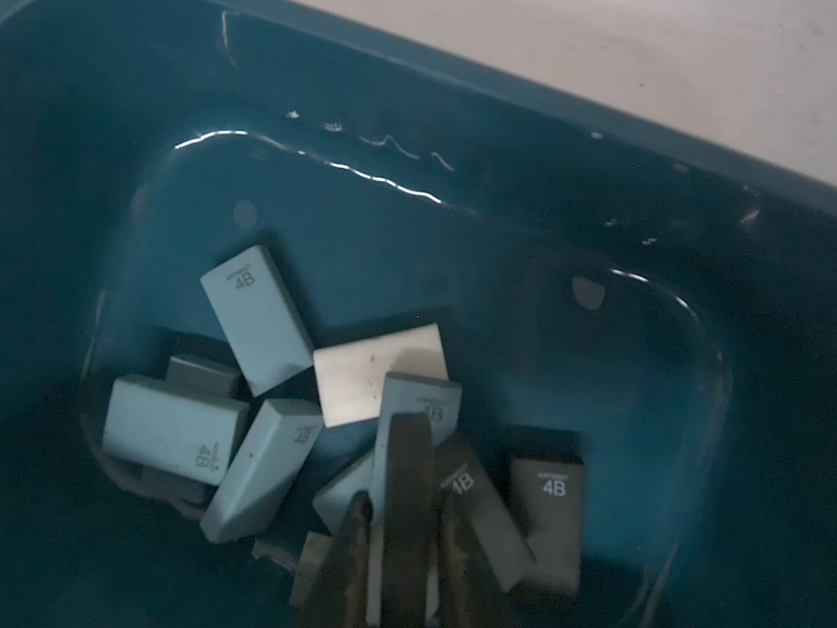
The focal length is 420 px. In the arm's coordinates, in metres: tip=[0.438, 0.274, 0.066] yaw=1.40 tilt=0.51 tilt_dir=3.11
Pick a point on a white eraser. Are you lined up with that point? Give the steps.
White eraser: pixel (354, 364)
Where the gripper would land: (399, 516)
Offset right in the picture ≈ -0.020 m
Offset up in the picture ≈ 0.025 m
Picture right, in the arm's axes = (cos(yaw), sin(yaw)) = (cos(1.40), sin(1.40)) = (0.170, 0.985)
Picture up, in the arm's axes = (-sin(yaw), cos(yaw)) = (-0.985, 0.170)
Move = offset right · picture right + offset up · picture up = -0.020 · (0.170, 0.985) + 0.025 · (-0.985, 0.170) = (-0.028, -0.015) m
New position = tip + move = (0.438, 0.274) + (-0.028, -0.015) = (0.410, 0.259) m
Distance to move = √((-0.028)² + (-0.015)²) = 0.032 m
Lined up (within 0.02 m)? 0.032 ≥ 0.02, so no
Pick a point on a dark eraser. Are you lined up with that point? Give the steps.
Dark eraser: pixel (461, 475)
Where the gripper would land: (399, 516)
Offset right in the picture ≈ 0.015 m
Offset up in the picture ≈ -0.001 m
Picture right, in the arm's axes = (cos(yaw), sin(yaw)) = (cos(1.40), sin(1.40)) = (0.170, 0.985)
Picture up, in the arm's axes = (-sin(yaw), cos(yaw)) = (-0.985, 0.170)
Move = offset right · picture right + offset up · picture up = 0.015 · (0.170, 0.985) + (-0.001) · (-0.985, 0.170) = (0.004, 0.015) m
New position = tip + move = (0.438, 0.274) + (0.004, 0.015) = (0.442, 0.289) m
Distance to move = √(0.004² + 0.015²) = 0.016 m
Lined up (within 0.02 m)? 0.016 < 0.02, so yes
